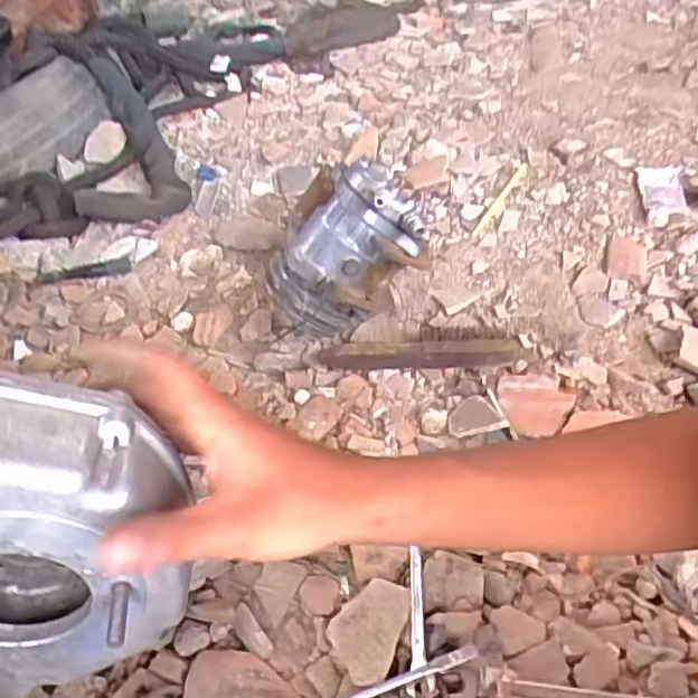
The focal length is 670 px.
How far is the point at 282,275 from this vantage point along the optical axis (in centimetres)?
81.4

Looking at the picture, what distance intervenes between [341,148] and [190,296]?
445 mm

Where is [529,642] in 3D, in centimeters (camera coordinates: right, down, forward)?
(15.7, 25.5, 58.1)

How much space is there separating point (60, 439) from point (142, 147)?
1.050 metres

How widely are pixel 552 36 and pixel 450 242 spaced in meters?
0.901

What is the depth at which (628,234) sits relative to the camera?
3.183 feet

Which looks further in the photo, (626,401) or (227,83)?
(227,83)

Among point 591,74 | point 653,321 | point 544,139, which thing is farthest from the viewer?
point 591,74

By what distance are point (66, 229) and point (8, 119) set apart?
0.241 metres

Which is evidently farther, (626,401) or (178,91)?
(178,91)

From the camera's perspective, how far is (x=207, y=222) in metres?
1.096

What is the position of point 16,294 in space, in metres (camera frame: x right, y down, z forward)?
(-0.485, -0.079, 0.976)

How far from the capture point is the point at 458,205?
1.054 meters

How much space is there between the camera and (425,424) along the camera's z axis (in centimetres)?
76.2

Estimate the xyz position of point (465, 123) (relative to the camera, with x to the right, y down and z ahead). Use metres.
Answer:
(0.209, -0.403, 1.197)

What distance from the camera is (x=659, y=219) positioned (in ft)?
3.258

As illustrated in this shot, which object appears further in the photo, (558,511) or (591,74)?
(591,74)

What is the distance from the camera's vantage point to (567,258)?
93.8 centimetres

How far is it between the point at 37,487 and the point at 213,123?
1189 millimetres

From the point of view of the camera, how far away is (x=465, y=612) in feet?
1.929

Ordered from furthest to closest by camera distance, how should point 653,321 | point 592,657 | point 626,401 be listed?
1. point 653,321
2. point 626,401
3. point 592,657

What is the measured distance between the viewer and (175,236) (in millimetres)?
1042

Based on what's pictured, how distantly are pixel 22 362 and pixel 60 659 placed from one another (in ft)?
2.072
